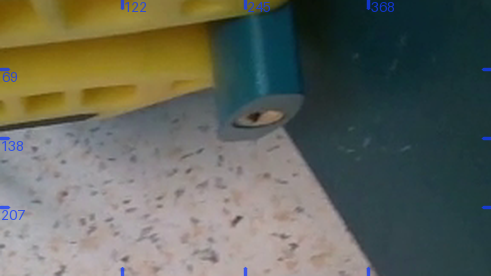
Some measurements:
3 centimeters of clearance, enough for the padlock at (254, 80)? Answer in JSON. {"result": true}
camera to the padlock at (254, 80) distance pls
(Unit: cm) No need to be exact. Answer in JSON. {"result_cm": 10}
